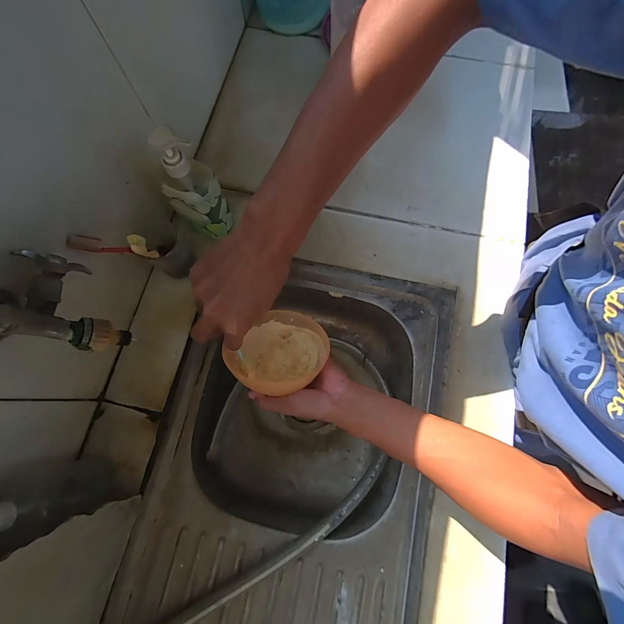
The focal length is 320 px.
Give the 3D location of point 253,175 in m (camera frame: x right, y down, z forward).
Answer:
(-0.107, -0.251, 0.588)

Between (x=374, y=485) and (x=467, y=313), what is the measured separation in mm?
300

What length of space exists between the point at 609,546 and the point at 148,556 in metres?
0.51

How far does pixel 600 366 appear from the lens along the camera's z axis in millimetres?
262

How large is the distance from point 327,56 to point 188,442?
2.517 ft

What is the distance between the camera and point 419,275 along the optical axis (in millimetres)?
532

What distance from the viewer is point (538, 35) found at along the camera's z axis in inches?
8.43

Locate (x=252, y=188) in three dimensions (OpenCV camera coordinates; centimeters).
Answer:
(-10.8, -22.5, 58.6)

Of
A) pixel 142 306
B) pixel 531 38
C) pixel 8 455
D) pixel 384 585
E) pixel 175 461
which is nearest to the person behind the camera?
pixel 531 38

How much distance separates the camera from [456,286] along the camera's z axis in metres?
0.53

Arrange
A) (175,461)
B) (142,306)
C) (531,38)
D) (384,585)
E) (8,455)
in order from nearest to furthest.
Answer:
(531,38)
(8,455)
(384,585)
(175,461)
(142,306)

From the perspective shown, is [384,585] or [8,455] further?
[384,585]

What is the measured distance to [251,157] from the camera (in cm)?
59.7

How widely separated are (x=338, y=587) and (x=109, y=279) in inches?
21.71

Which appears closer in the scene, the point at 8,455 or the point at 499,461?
the point at 499,461

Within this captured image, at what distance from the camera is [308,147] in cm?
25.0

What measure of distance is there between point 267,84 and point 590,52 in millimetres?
561

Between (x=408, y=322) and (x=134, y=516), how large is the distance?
0.49 m

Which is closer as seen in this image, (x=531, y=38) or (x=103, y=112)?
(x=531, y=38)

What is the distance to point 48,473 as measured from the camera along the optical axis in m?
0.40

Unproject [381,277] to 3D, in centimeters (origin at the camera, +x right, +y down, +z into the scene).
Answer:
(11.5, -5.7, 53.3)

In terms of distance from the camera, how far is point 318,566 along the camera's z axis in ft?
1.40

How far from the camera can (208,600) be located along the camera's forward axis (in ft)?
1.33
